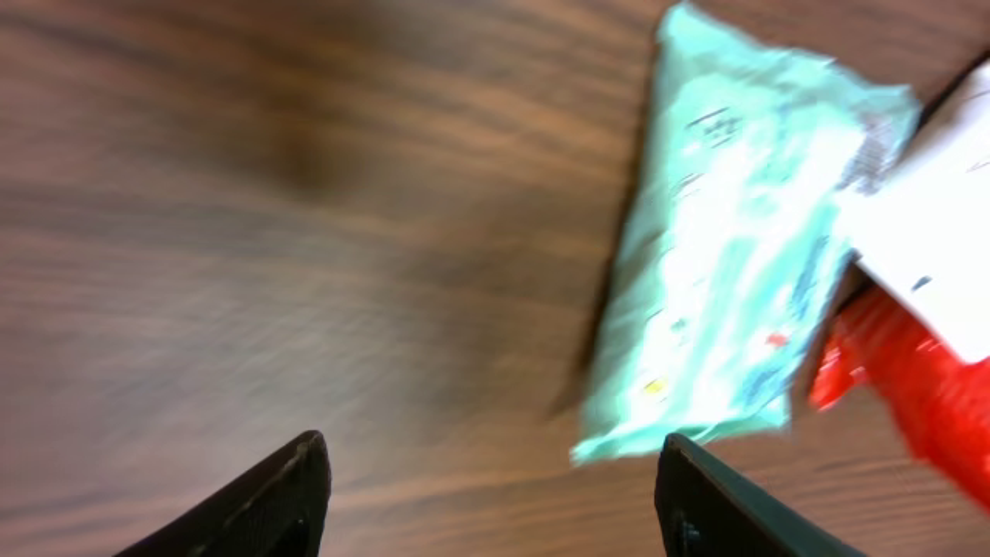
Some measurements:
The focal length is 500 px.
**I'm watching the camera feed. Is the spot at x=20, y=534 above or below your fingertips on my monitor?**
In the picture, the spot at x=20, y=534 is below the fingertips.

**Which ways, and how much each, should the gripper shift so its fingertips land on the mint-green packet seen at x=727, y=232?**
Travel 7.2 cm right, 2.0 cm up and 7.3 cm forward.

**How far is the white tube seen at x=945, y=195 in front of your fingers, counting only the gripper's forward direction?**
It's 7.8 cm.

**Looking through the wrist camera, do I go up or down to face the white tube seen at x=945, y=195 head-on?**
In the picture, up.

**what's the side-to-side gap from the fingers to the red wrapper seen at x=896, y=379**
Approximately 14.8 cm right.

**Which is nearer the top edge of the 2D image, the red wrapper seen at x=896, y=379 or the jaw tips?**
The red wrapper seen at x=896, y=379 is closer to the top edge than the jaw tips.

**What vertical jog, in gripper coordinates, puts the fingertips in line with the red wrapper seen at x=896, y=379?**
In gripper coordinates, the vertical correction needed to align with the red wrapper seen at x=896, y=379 is 3.8 cm down.

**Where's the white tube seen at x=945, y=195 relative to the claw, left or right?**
I'd say right.

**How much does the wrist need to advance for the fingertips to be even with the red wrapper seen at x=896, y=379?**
It's 7.9 cm.

